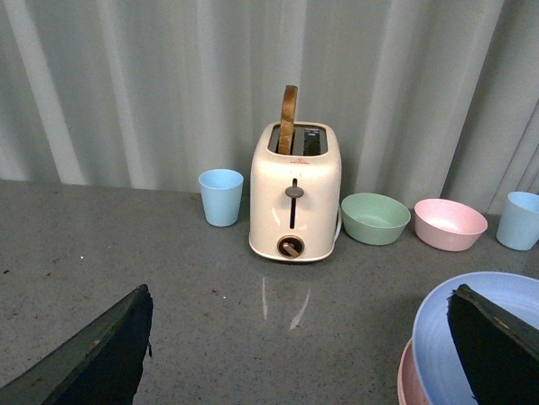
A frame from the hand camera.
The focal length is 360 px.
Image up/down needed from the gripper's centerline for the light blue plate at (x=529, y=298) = down
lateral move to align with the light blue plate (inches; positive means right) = +10.9
